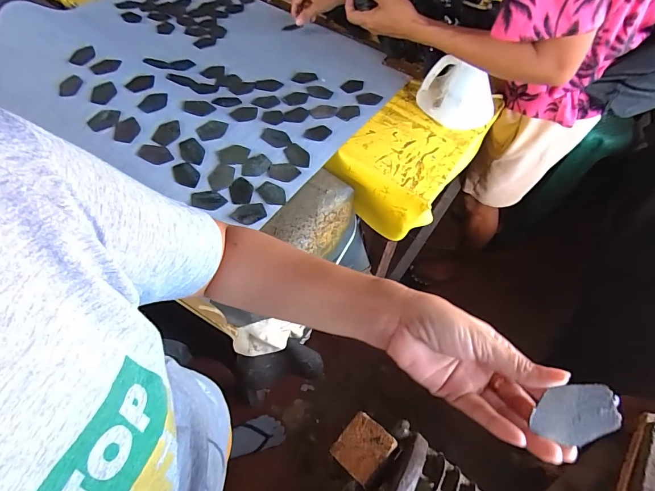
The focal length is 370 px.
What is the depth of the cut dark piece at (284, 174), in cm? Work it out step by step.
Edges: (269, 167), (297, 176)
Physical size ≈ 5.2 cm
Size in the image = √((297 - 269)² + (176 - 167)²) = 29 px
Distance from the camera = focal length × physical size / size in the image = 370 × 5.2 / 29 = 66.3 cm
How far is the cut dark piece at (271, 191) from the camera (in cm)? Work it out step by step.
Edges: (256, 192), (285, 192)
Physical size ≈ 4.8 cm
Size in the image = 285 - 256 = 29 px
Distance from the camera = focal length × physical size / size in the image = 370 × 4.8 / 29 = 61.2 cm
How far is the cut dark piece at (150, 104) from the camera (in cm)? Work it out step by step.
Edges: (137, 106), (167, 97)
Physical size ≈ 5.6 cm
Size in the image = √((167 - 137)² + (106 - 97)²) = 31 px
Distance from the camera = focal length × physical size / size in the image = 370 × 5.6 / 31 = 66.8 cm
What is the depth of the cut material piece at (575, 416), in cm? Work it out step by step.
Edges: (529, 417), (622, 417)
Physical size ≈ 6.2 cm
Size in the image = 622 - 529 = 93 px
Distance from the camera = focal length × physical size / size in the image = 370 × 6.2 / 93 = 24.7 cm
